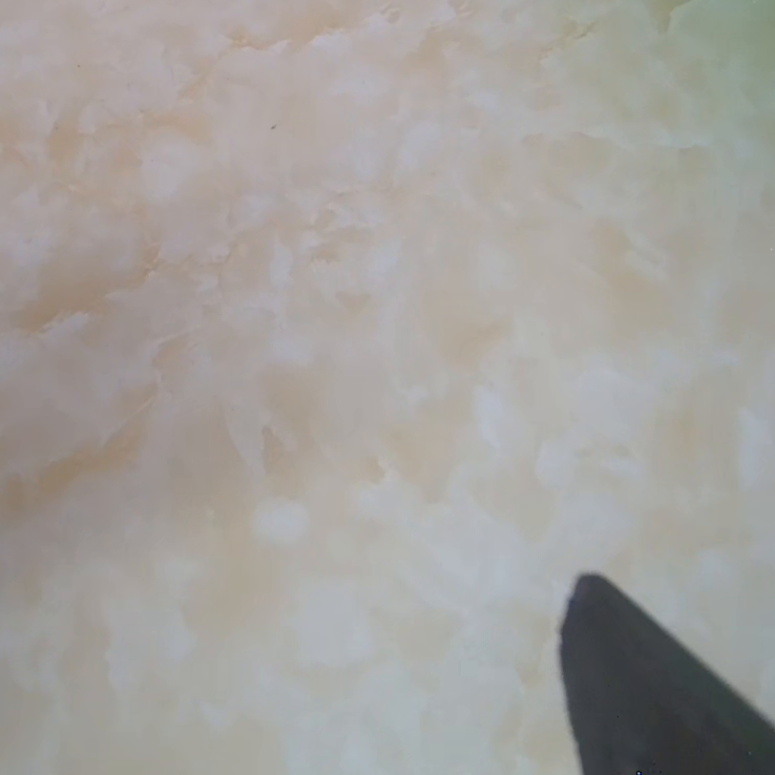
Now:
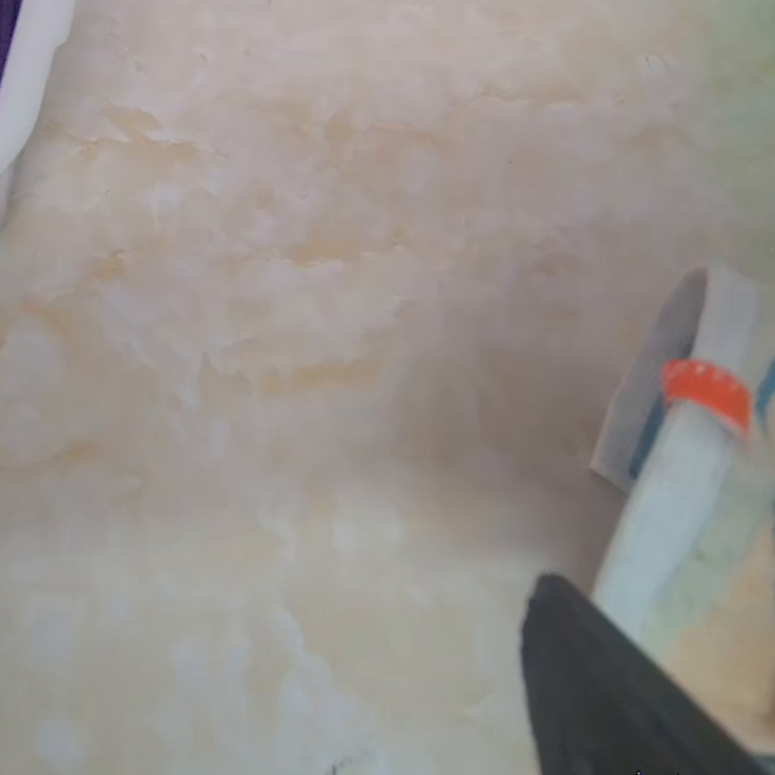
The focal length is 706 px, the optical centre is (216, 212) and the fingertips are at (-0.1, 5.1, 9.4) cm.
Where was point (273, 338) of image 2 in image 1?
[11, 437]
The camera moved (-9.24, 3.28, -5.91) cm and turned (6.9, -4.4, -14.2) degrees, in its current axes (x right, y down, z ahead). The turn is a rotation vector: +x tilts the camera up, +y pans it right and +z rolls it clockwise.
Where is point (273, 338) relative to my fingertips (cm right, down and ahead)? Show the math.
Same point in image 1: (11, 437)
Lens distortion: small
Corrected for the turn = (11, 437) rotated by (-6.9, 4.4, 14.2) degrees = (1, 475)
Shift in x = 1 - 273 = -272 px
Pixels from centre = 1 - 216 = -215 px
Depth = (focal length * move right - pixels from centre * move ahead) / shift = (706 * (-9.24) - (-215) * (-5.91)) / (-272) = (-6523.44 - 1270.65) / (-272) = -7794.09 / (-272) = 28.7 cm
Right of the camera: about 2.3 cm
Down from the camera: about 4.8 cm
Offset = (right, down, depth) - fingertips = (2.3, 4.8, 28.7) - (-0.1, 5.1, 9.4) = (2.4, -0.3, 19.3) cm
Would the fingertips close on that exact spot? no
